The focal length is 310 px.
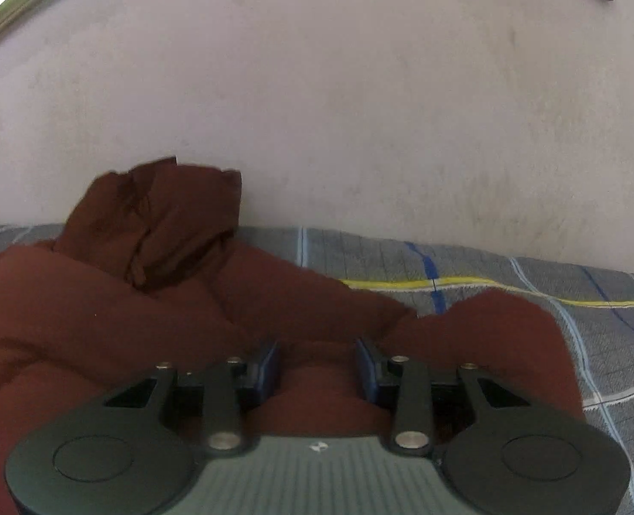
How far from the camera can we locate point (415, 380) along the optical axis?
0.080 meters

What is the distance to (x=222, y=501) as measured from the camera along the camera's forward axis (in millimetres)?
39

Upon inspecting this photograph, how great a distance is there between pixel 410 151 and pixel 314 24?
161 millimetres

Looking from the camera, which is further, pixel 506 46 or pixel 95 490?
pixel 506 46

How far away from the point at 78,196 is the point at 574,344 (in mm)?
622

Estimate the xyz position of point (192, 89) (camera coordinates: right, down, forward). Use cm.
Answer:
(-13.1, -18.2, 29.6)

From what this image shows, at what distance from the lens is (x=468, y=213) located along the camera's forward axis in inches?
13.01

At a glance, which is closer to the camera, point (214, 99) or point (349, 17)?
point (349, 17)

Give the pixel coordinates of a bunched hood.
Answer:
(160, 217)

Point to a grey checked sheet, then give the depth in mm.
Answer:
(513, 276), 302 mm

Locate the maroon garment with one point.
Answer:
[108,310]

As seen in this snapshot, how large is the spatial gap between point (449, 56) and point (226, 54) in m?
0.219

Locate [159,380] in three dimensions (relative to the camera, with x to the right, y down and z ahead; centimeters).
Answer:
(-4.3, 3.3, 7.7)

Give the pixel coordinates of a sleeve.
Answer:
(493, 328)

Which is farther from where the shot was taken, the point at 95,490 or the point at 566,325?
the point at 566,325

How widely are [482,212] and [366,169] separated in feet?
0.457

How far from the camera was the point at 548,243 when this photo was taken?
328 millimetres

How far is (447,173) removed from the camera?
31.3 cm

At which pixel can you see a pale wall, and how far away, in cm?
(364,114), 29.5 cm

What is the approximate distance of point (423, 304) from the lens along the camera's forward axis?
0.267 m

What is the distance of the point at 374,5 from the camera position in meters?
0.235

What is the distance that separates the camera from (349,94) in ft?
0.940
